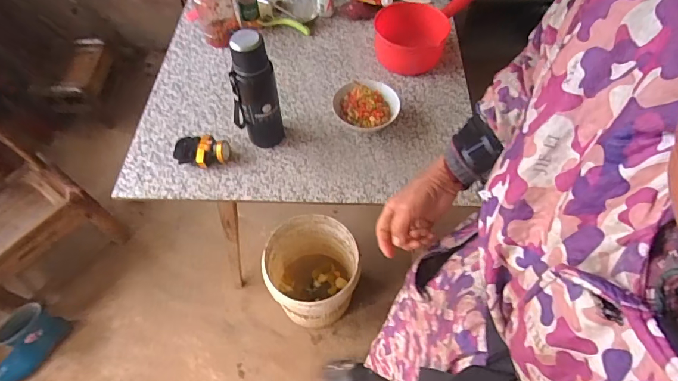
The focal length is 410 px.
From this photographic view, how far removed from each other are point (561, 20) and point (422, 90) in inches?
29.59

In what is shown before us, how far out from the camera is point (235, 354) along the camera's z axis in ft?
4.237

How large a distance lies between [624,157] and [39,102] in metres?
2.027

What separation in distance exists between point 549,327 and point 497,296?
7.7 cm

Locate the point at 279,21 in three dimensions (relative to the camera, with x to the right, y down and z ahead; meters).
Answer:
(-0.170, -0.478, 1.153)

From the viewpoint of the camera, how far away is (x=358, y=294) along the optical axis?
1.393 meters

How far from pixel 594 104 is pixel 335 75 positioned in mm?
869

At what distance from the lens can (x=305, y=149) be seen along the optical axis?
0.918m

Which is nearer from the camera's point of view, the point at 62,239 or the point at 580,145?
the point at 580,145

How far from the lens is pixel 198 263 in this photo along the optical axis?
1.450 metres

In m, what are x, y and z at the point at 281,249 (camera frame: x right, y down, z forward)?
(-0.184, 0.189, 1.304)

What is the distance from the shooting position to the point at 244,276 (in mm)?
1414

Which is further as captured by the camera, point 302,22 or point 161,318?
point 161,318

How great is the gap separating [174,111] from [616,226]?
37.91 inches

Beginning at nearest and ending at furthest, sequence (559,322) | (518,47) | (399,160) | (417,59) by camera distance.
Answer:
1. (559,322)
2. (399,160)
3. (417,59)
4. (518,47)

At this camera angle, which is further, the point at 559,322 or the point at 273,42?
the point at 273,42

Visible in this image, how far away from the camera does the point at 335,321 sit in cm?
129.4

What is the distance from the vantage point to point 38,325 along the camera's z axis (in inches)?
46.35

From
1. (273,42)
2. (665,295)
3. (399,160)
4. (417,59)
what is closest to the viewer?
(665,295)

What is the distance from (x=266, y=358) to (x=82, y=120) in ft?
4.195

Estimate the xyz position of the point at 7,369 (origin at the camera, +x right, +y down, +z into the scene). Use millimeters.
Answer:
(-985, 531, 1205)

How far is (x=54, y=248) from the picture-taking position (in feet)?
4.382

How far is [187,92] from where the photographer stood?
101.5cm
